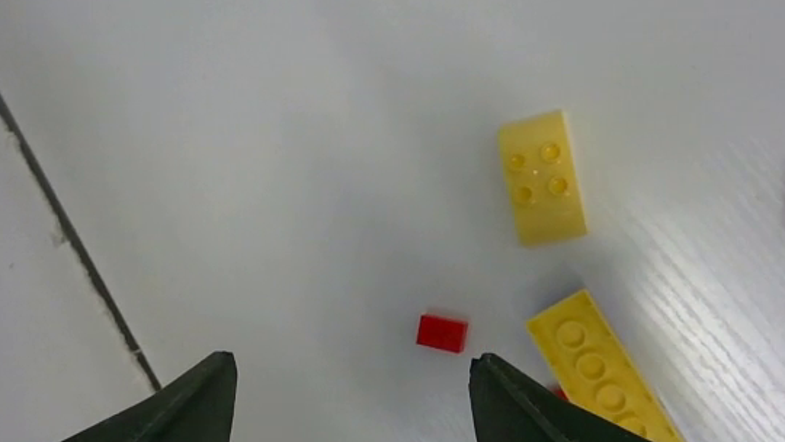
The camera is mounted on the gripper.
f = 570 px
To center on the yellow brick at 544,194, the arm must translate right.
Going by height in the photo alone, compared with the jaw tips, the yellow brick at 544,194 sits higher.
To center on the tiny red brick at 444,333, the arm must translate right.
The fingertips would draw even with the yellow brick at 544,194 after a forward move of 124 millimetres.
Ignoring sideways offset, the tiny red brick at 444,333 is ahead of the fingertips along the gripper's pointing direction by 94 millimetres.
